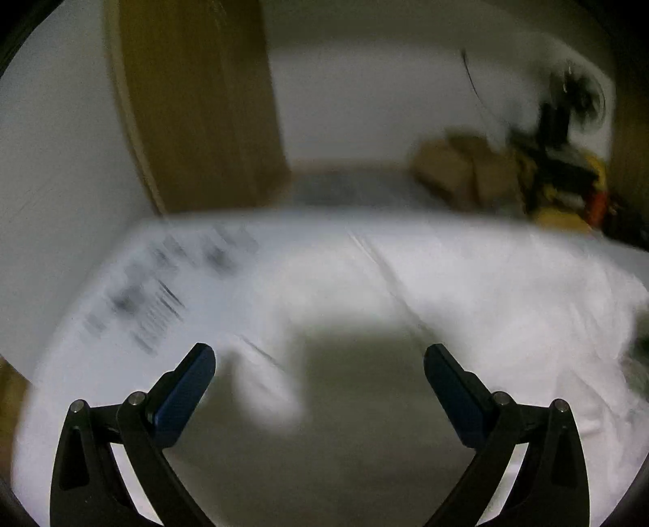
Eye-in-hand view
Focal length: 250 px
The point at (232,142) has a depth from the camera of 77 centimeters.
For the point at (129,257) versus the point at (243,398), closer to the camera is the point at (243,398).
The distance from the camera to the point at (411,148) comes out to 126 centimeters.
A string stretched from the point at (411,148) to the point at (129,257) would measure 143 centimeters.
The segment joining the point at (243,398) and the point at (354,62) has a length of 146 centimeters.
